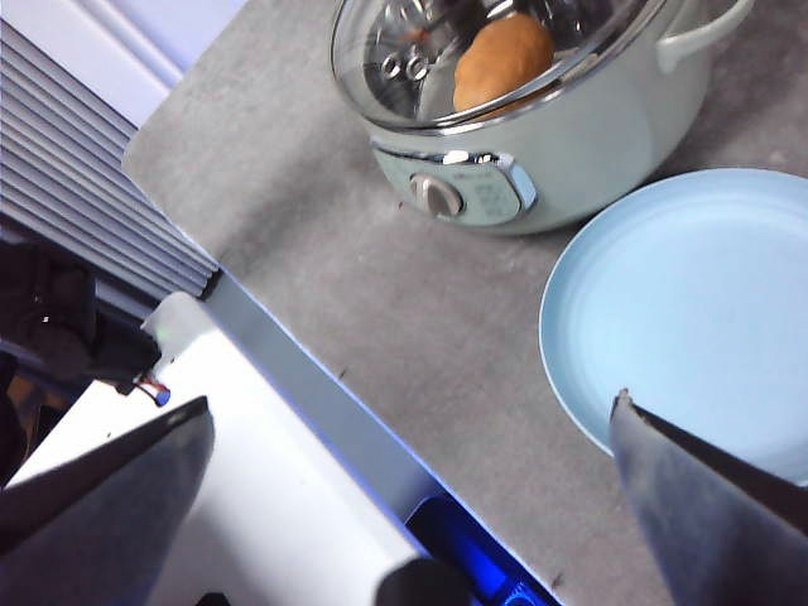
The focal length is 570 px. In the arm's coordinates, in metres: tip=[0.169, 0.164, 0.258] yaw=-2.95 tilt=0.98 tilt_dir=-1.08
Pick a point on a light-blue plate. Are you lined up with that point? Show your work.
Light-blue plate: at (674, 302)
Going straight down, the gripper lands at: (582, 553)
Offset right in the image ≈ 0.081 m
Offset up in the image ≈ 0.141 m
Image right, in the arm's axes = (cos(yaw), sin(yaw)) = (cos(-2.95), sin(-2.95)) = (-0.982, -0.190)
Image up, in the arm's axes = (-sin(yaw), cos(yaw)) = (0.190, -0.982)
Move = offset right × image right + offset up × image up = 0.081 × (-0.982, -0.190) + 0.141 × (0.190, -0.982) = (-0.053, -0.154) m
Target = tip + move = (0.169, 0.164) + (-0.053, -0.154) = (0.116, 0.010) m
Distance to move = √((-0.053)² + (-0.154)²) = 0.163 m
Lined up (within 0.02 m)? 0.163 ≥ 0.02, so no
